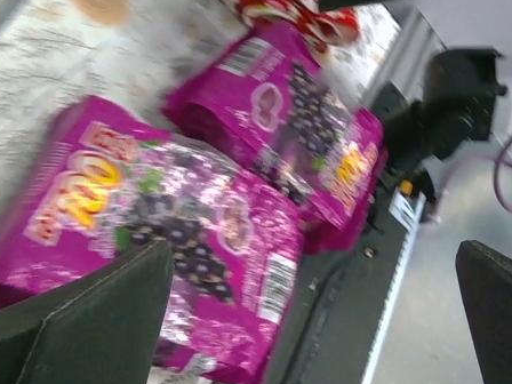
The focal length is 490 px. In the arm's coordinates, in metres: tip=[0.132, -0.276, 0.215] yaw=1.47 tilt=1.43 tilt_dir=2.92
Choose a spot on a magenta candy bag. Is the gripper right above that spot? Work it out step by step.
Magenta candy bag: at (134, 184)
Where the gripper would land: (84, 345)
Offset right in the image: about -0.011 m, ignoring height (the point only appears right of the landing spot because of the viewpoint)
Offset up in the image: about 0.077 m
Image right, in the arm's axes = (cos(yaw), sin(yaw)) = (cos(1.47), sin(1.47)) = (0.101, 0.995)
Image up, in the arm's axes = (-sin(yaw), cos(yaw)) = (-0.995, 0.101)
Move = offset right * image right + offset up * image up = -0.011 * (0.101, 0.995) + 0.077 * (-0.995, 0.101) = (-0.078, -0.003) m
Target = tip + move = (0.132, -0.276) + (-0.078, -0.003) = (0.054, -0.279) m
Distance to move = sqrt((-0.078)^2 + (-0.003)^2) = 0.078 m
Lined up (within 0.02 m)? 0.078 >= 0.02, so no
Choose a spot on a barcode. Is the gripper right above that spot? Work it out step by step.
Barcode: at (282, 269)
Where the gripper would land: (84, 345)
Offset right in the image: about 0.097 m
Offset up in the image: about 0.054 m
Image right, in the arm's axes = (cos(yaw), sin(yaw)) = (cos(1.47), sin(1.47)) = (0.101, 0.995)
Image up, in the arm's axes = (-sin(yaw), cos(yaw)) = (-0.995, 0.101)
Move = offset right * image right + offset up * image up = 0.097 * (0.101, 0.995) + 0.054 * (-0.995, 0.101) = (-0.044, 0.102) m
Target = tip + move = (0.132, -0.276) + (-0.044, 0.102) = (0.088, -0.174) m
Distance to move = sqrt((-0.044)^2 + 0.102^2) = 0.111 m
Lined up (within 0.02 m)? 0.111 >= 0.02, so no
